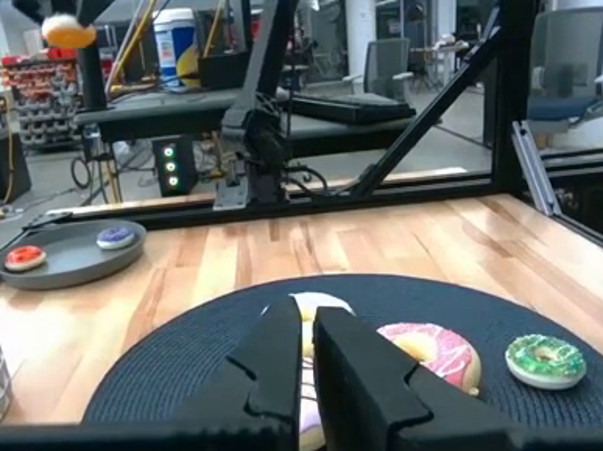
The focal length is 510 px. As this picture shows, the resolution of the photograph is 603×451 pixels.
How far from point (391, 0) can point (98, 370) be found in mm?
4060

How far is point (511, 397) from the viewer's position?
1.167 feet

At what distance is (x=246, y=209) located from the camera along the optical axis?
76.9cm

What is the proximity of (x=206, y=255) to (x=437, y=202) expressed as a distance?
352 mm

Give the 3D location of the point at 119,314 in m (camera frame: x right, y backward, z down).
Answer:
(-0.194, -0.520, 0.095)

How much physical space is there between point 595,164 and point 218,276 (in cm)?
62.6

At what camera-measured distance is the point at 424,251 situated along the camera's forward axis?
2.026 ft

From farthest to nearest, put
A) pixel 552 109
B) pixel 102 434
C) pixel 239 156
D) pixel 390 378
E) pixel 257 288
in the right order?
pixel 552 109 → pixel 239 156 → pixel 257 288 → pixel 390 378 → pixel 102 434

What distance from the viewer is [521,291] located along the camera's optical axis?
0.511 m

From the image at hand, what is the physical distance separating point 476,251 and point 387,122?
0.313 metres

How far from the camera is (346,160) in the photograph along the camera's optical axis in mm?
869

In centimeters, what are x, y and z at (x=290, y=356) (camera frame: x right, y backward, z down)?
(-0.2, -7.6, 2.0)

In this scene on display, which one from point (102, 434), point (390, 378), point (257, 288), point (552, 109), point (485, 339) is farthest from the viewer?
point (552, 109)

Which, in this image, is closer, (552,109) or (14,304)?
(14,304)

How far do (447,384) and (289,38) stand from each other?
697mm

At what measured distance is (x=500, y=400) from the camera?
0.353 metres

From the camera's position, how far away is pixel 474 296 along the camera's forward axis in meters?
0.503

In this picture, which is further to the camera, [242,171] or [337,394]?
[242,171]

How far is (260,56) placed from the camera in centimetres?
70.0

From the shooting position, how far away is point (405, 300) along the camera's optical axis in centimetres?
49.9

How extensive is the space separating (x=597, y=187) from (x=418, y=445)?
871 millimetres

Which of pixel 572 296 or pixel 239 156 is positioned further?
pixel 239 156

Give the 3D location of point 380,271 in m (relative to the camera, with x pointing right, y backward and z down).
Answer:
(0.087, -0.573, 0.052)
